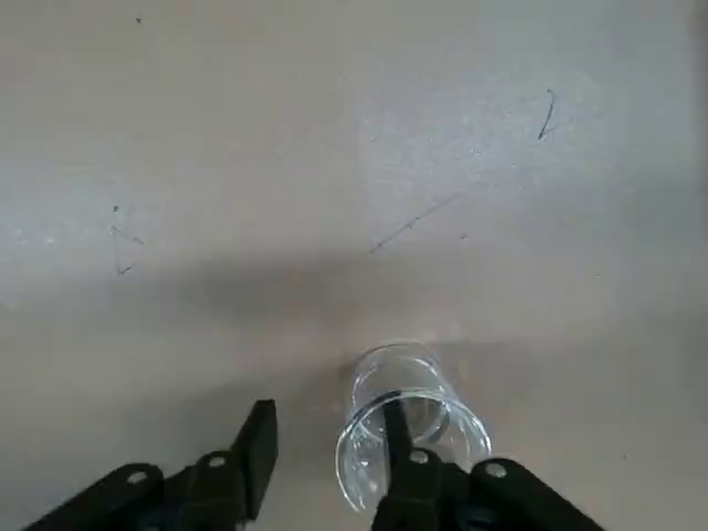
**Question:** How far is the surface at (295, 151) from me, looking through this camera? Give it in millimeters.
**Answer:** 185

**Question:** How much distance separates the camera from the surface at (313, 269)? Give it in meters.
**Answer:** 0.190

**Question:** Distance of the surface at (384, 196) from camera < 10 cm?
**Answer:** No

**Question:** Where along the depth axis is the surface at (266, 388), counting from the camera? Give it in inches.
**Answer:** 7.8

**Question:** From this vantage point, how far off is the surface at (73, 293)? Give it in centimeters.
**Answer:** 19.7

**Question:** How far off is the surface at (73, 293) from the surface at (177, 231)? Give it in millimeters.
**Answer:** 59

